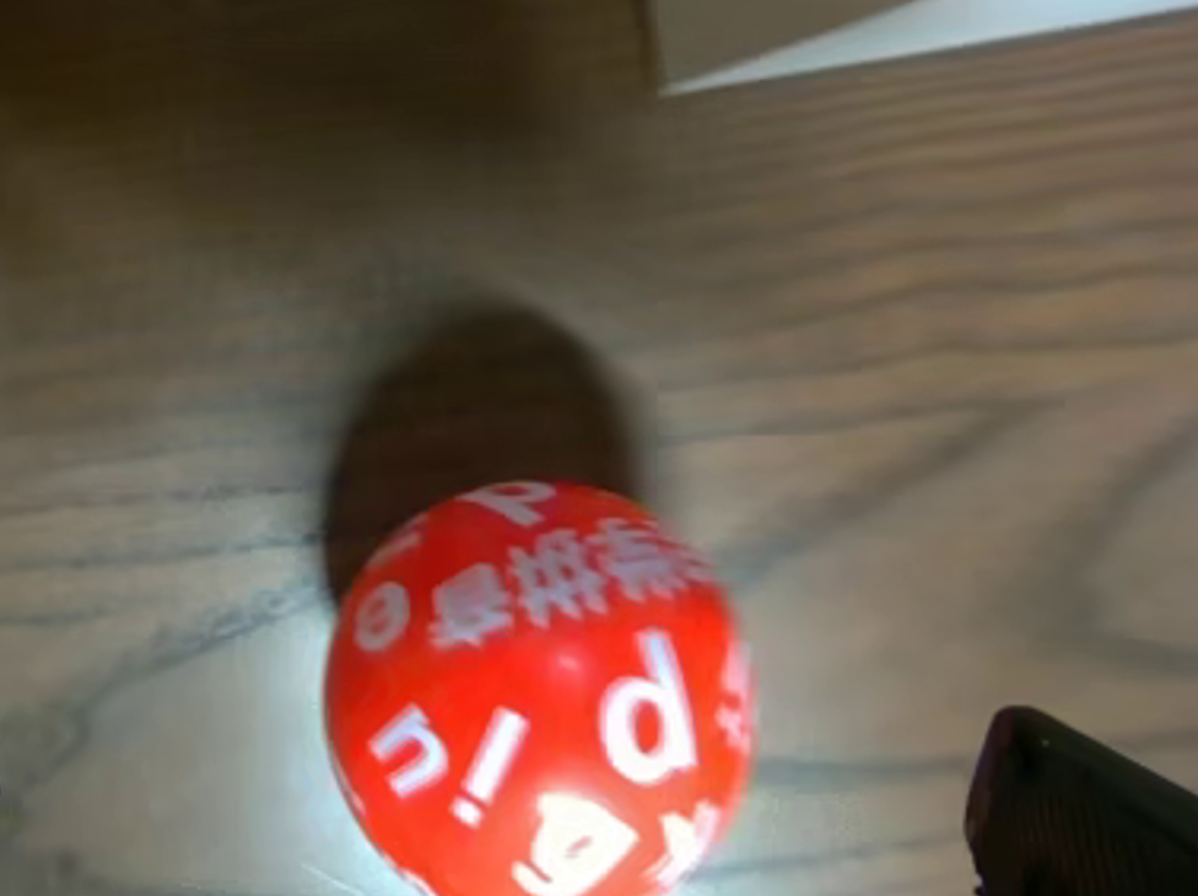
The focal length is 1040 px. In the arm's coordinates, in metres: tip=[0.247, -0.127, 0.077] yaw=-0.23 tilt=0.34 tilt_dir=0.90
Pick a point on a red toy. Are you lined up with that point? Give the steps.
Red toy: at (535, 662)
Going straight down, the gripper lands at: (409, 615)
Offset right in the image: about 0.014 m
Offset up in the image: about -0.003 m
Image right, in the arm's axes = (cos(yaw), sin(yaw)) = (cos(-0.23), sin(-0.23)) = (0.974, -0.228)
Image up, in the arm's axes = (-sin(yaw), cos(yaw)) = (0.228, 0.974)
Move = offset right * image right + offset up * image up = 0.014 * (0.974, -0.228) + (-0.003) * (0.228, 0.974) = (0.013, -0.006) m
Target = tip + move = (0.247, -0.127) + (0.013, -0.006) = (0.260, -0.133) m
Length of the move = sqrt(0.013^2 + (-0.006)^2) = 0.014 m
Lined up (within 0.02 m)? 0.014 < 0.02, so yes
